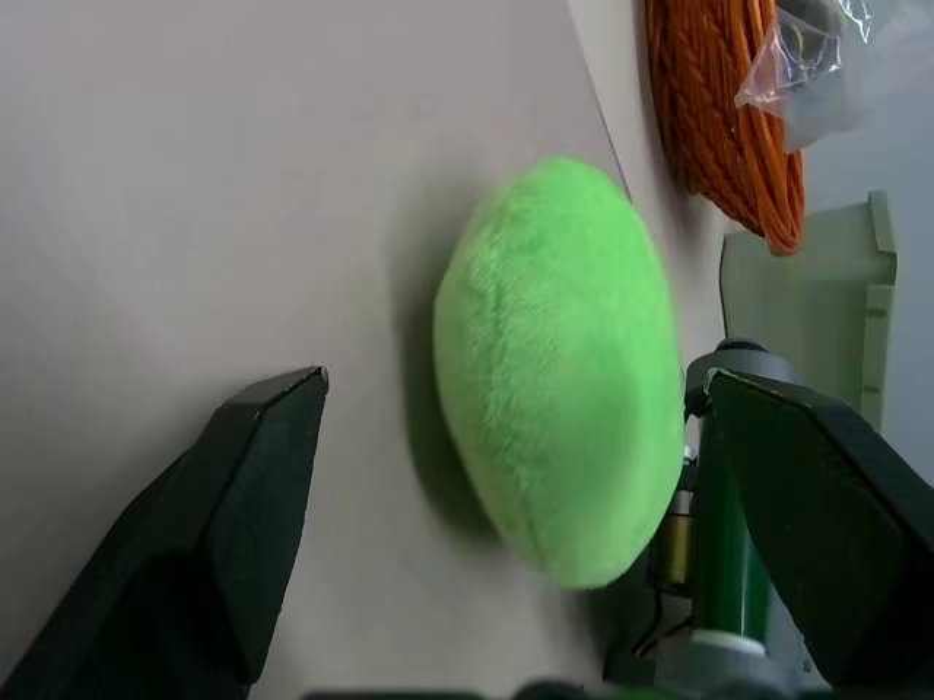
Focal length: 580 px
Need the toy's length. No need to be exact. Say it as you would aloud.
nine centimetres

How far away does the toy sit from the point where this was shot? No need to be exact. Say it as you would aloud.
eleven centimetres

